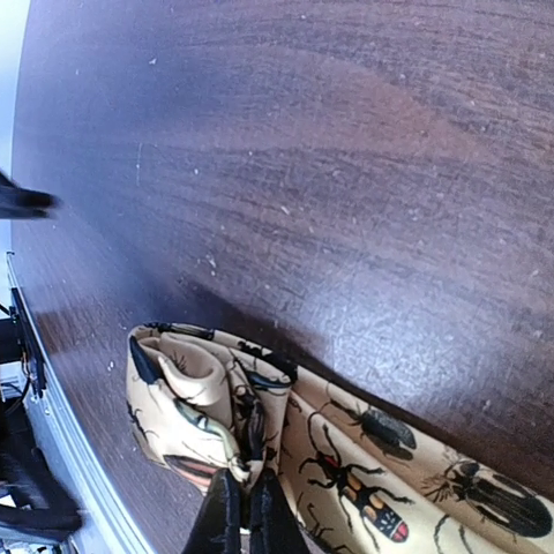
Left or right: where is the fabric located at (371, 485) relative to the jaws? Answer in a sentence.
I'd say right.
